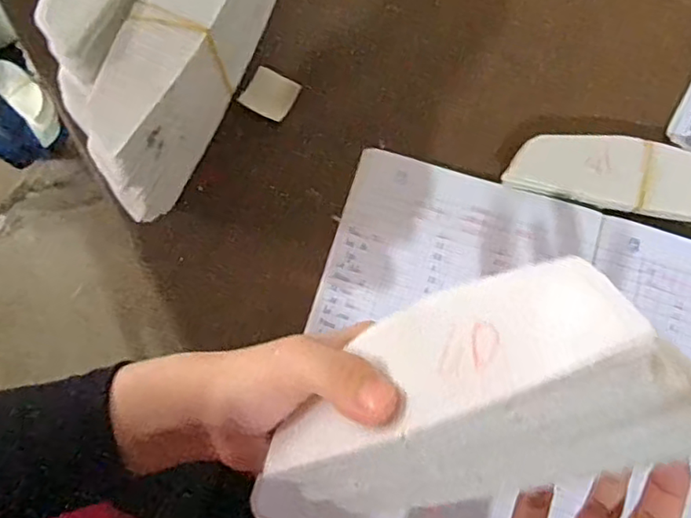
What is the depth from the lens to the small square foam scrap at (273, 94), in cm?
44.2
